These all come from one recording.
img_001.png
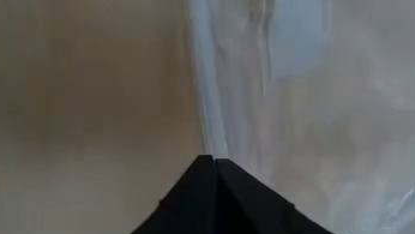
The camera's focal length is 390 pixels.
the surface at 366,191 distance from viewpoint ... 160mm
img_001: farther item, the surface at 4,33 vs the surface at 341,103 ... the surface at 341,103
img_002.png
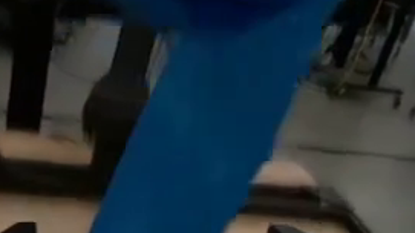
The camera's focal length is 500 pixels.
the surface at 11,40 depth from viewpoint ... 946mm
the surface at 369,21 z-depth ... 4691mm
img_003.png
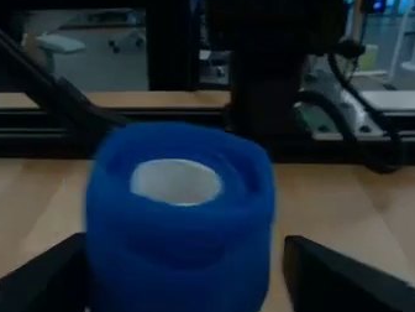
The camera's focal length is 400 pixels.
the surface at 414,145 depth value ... 327mm
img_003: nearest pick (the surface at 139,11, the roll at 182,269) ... the roll at 182,269
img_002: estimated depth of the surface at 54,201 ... 634mm
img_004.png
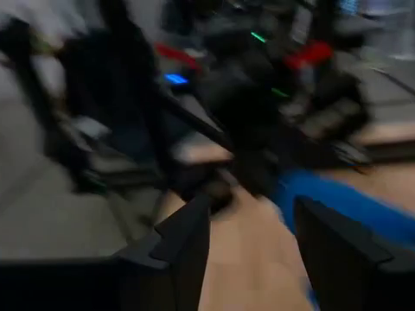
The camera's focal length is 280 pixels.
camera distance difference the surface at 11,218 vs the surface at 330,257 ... 2048mm
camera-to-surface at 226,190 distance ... 279mm
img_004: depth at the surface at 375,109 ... 2519mm
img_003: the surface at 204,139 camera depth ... 101mm
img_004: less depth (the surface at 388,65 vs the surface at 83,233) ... the surface at 83,233
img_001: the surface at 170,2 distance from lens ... 106mm
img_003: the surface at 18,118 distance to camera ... 355mm
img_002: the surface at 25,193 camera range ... 631mm
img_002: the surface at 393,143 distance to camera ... 3866mm
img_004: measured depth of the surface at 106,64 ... 1650mm
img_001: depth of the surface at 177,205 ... 74mm
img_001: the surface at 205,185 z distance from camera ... 84mm
